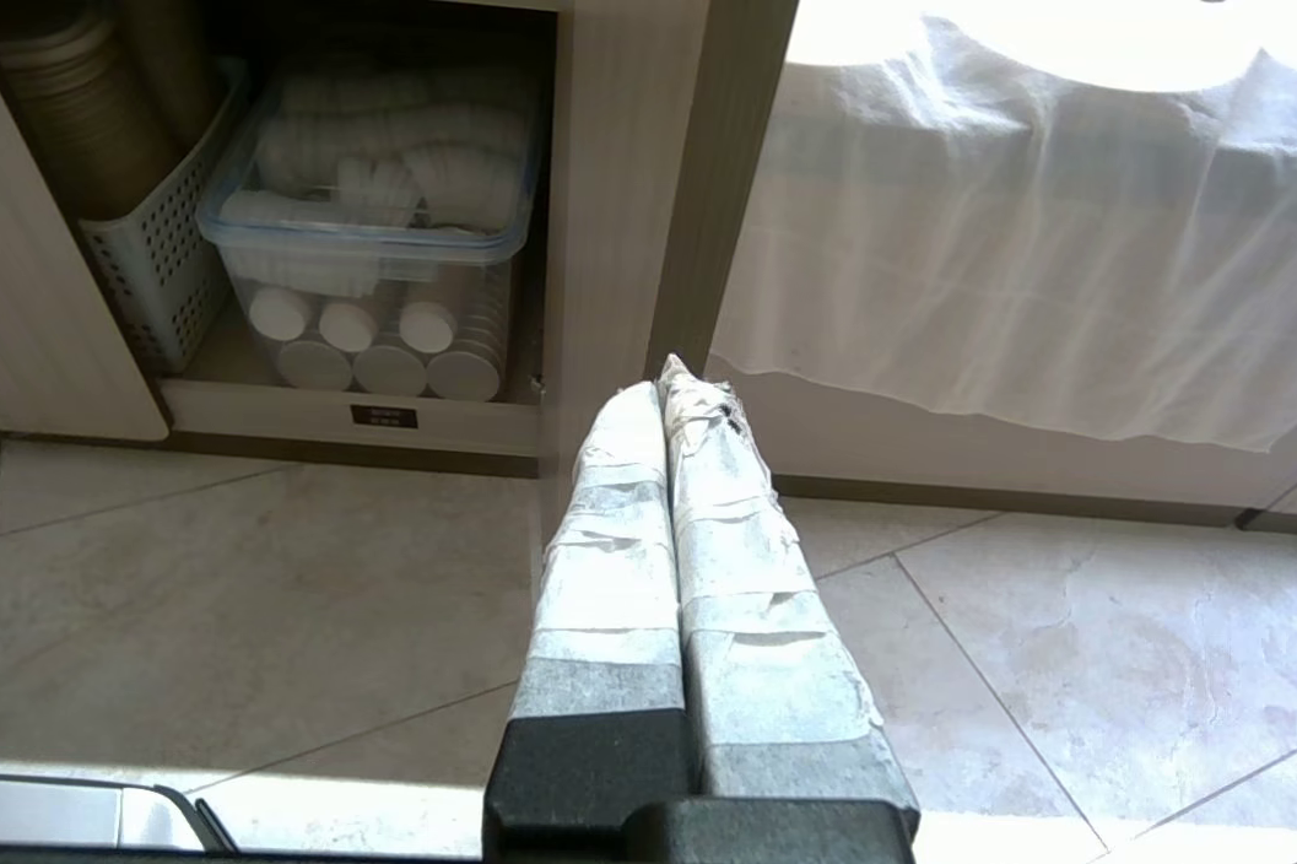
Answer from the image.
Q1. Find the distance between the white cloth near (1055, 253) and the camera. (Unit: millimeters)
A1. Approximately 649 mm

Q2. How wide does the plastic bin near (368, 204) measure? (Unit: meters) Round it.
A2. Approximately 0.30 m

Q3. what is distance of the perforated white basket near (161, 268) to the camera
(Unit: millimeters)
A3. Approximately 806 mm

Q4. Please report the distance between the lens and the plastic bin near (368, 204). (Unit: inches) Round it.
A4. Approximately 31 in

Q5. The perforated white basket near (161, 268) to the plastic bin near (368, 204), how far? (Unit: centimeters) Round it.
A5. Approximately 23 cm

